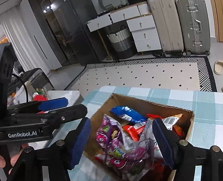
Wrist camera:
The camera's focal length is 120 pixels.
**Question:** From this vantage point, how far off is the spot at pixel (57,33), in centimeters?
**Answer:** Roughly 209.0 centimeters.

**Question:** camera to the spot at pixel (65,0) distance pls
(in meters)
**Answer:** The spot at pixel (65,0) sits about 1.410 meters away.

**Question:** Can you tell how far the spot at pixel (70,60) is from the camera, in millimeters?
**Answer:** 2498 millimeters.

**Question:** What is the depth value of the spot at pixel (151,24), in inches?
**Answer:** The camera is 48.0 inches from the spot at pixel (151,24).

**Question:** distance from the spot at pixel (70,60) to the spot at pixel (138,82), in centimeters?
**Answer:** Around 186.6 centimeters.

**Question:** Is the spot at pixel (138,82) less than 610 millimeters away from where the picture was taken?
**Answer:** no

